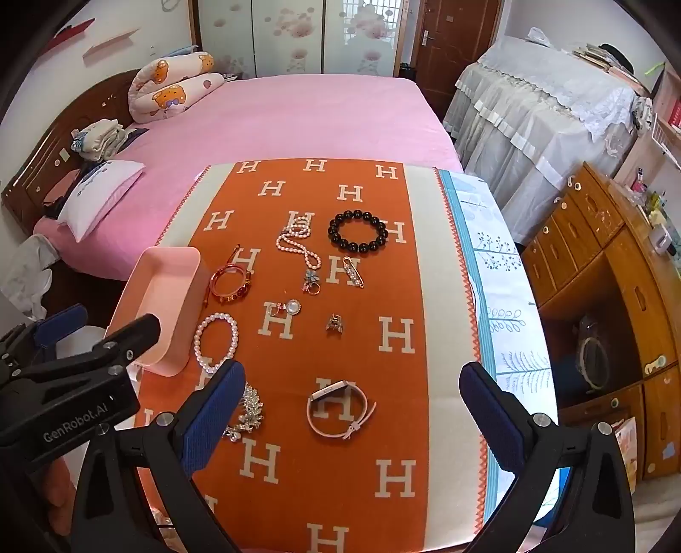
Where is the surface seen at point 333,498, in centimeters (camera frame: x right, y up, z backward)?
(-2.0, -21.8, -21.3)

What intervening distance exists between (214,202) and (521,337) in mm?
577

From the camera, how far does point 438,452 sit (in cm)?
24.3

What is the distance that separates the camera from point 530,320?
1.111ft

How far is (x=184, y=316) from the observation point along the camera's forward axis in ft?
0.90

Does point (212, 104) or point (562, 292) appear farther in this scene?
point (212, 104)

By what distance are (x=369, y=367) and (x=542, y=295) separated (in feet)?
3.81

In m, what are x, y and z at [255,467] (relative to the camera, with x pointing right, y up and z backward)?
(-0.106, -0.191, -0.224)

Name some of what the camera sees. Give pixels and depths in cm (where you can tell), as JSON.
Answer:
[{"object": "pearl necklace", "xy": [295, 247]}, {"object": "white pearl bracelet", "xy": [216, 340]}, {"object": "brooch", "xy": [335, 322], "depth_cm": 31.0}, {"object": "black bead bracelet", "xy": [358, 231]}, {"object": "pink watch band", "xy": [339, 409]}, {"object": "rhinestone hair comb", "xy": [249, 411], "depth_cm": 24.5}]

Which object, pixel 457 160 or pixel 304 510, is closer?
pixel 304 510

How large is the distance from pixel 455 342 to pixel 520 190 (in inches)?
45.14

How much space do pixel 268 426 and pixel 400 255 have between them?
0.958ft

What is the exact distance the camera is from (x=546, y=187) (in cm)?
93.0

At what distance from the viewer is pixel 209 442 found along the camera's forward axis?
71mm

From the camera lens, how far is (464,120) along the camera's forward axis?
1.54 meters

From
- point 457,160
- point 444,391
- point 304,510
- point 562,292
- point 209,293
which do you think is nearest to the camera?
point 304,510

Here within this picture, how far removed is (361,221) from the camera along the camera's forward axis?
0.41 metres

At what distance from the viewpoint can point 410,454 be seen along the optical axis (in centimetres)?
24.3
